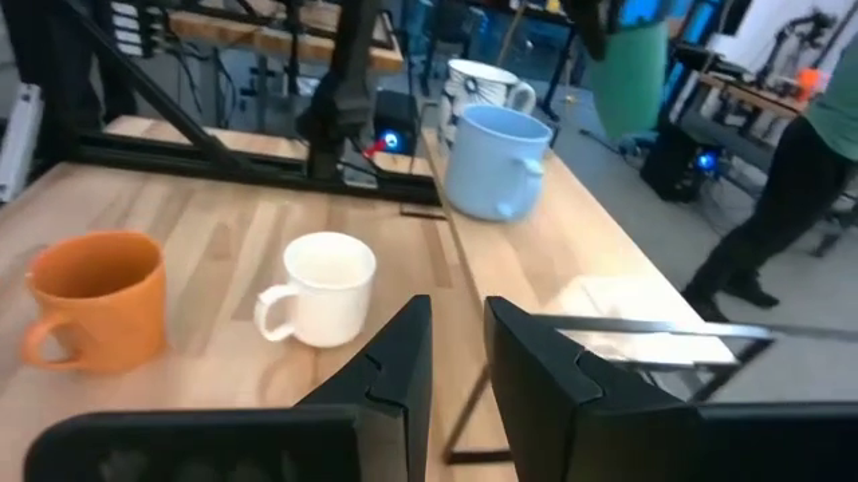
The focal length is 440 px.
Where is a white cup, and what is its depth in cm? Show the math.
Pixel: (329, 260)
Edges: (305, 343), (325, 232)
Apparent span = sqrt((325 - 305)^2 + (343 - 232)^2) = 113 px
True span: about 11.1 cm
Depth = focal length * true span / apparent span = 440 * 11.1 / 113 = 43.2 cm
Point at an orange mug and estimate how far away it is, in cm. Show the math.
Pixel: (97, 276)
Edges: (93, 233), (93, 371)
Apparent span = 371 - 233 = 138 px
True span: about 11.3 cm
Depth = focal length * true span / apparent span = 440 * 11.3 / 138 = 36.0 cm
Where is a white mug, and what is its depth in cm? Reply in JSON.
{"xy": [480, 85], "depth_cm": 45.6}
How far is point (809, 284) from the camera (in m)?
2.654
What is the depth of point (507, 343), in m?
0.089
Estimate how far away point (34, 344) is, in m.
0.298
